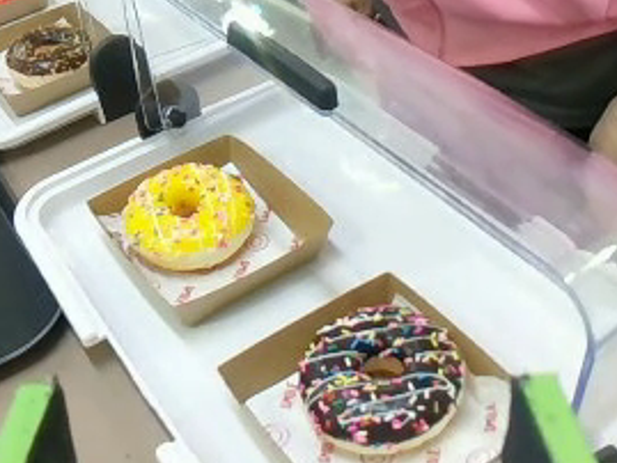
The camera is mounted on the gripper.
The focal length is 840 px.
What's the minimum gripper opening that fits around the donut at pixel (379, 370) in m? The donut at pixel (379, 370): about 0.09 m.
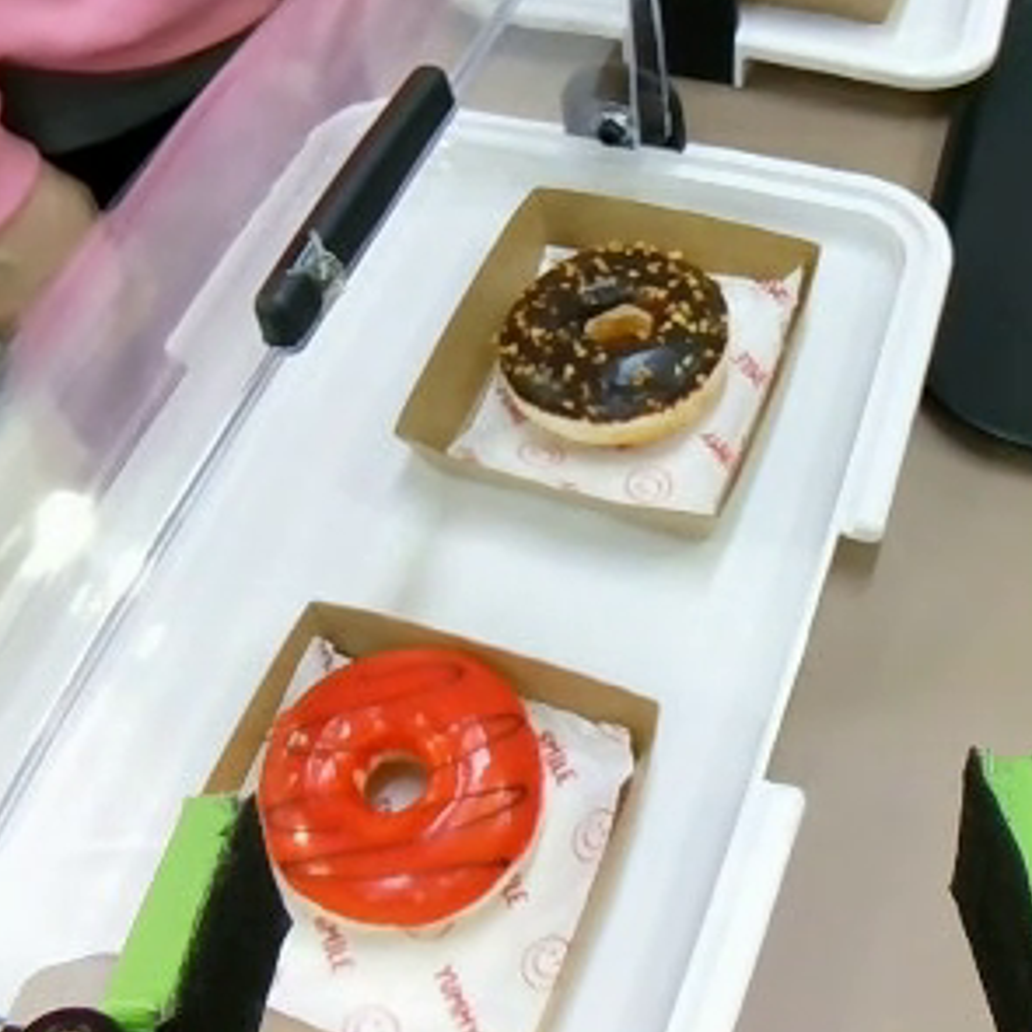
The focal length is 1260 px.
What's the minimum gripper opening that fits around the red-glazed donut in m? The red-glazed donut: about 0.09 m.
